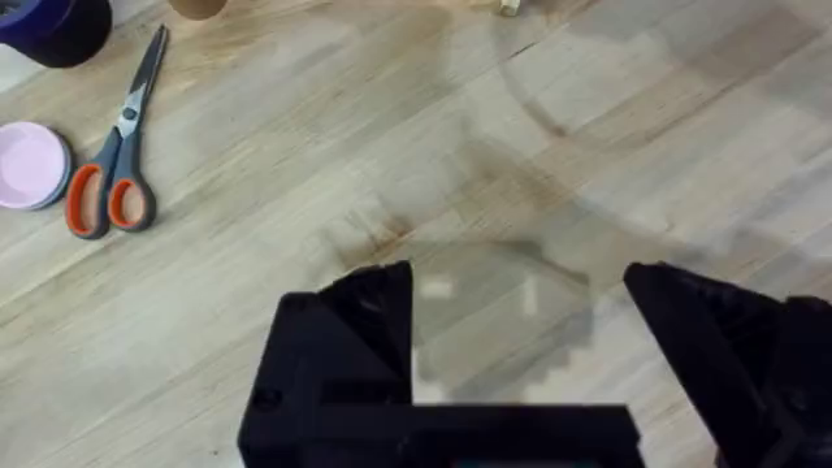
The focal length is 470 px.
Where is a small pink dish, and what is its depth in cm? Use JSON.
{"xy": [27, 165], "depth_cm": 43.1}
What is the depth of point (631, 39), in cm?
44.1
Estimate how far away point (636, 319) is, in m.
0.416
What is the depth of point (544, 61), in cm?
44.1
